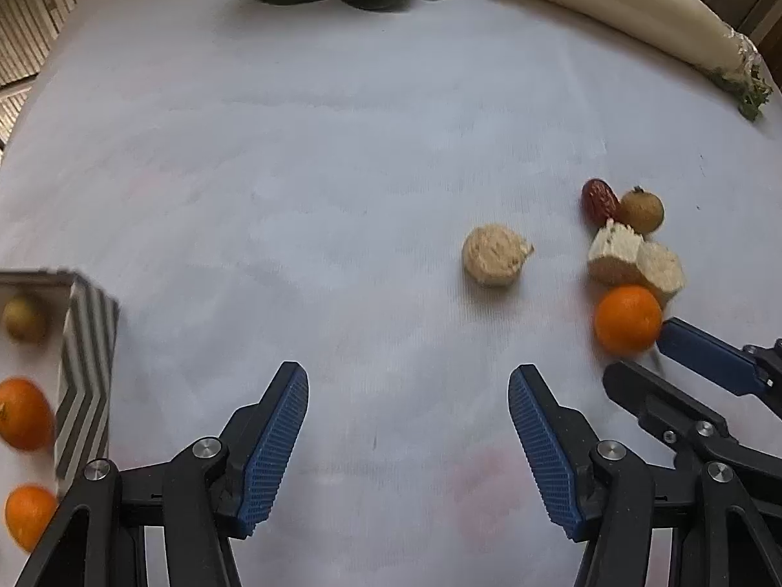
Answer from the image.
<question>To sit in the horizontal centre of the image, should the brown round fruit at x=600, y=203 move right or left?</question>
<answer>left</answer>
<question>With an aperture of 4 cm, is the gripper wide enough for the round beige fruit chunk at x=496, y=253?</question>
<answer>yes</answer>
<question>In camera terms, the target is the brown round fruit at x=600, y=203: what left/right, up/down and forward/back move should the round beige fruit chunk at x=496, y=253 make to get there?</question>
<answer>right 5.8 cm / up 2.6 cm / forward 1.9 cm</answer>
